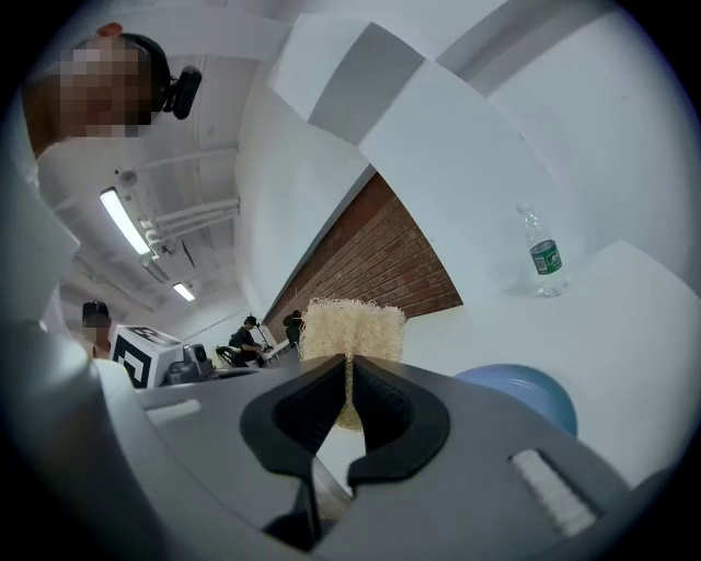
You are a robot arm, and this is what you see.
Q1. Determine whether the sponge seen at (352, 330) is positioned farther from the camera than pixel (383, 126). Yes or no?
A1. no

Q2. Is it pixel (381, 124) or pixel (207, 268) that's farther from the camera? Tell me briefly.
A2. That's pixel (207, 268).

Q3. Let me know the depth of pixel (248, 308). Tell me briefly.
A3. I'd say 177.7in.

